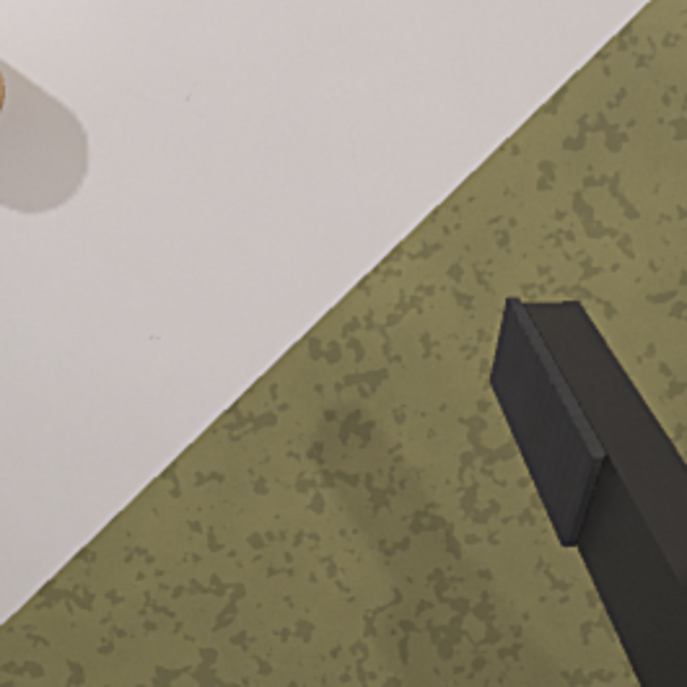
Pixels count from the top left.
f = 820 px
- What distance is there between the spot at pixel (530, 270) and the spot at pixel (34, 283)? In mm, please.
- They're about 170 millimetres apart.
- Please report the distance between the lens and the spot at pixel (530, 270). In mm, please.
- 288 millimetres from the camera.
- How far is the spot at pixel (34, 283) from me, looking through this camera? In mm, please.
- About 274 millimetres.
